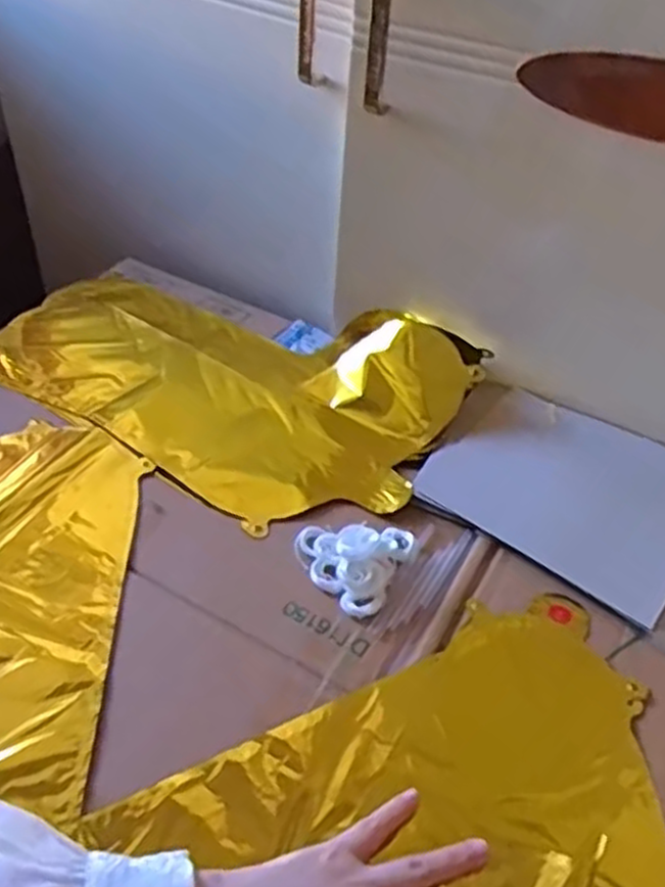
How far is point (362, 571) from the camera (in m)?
0.551
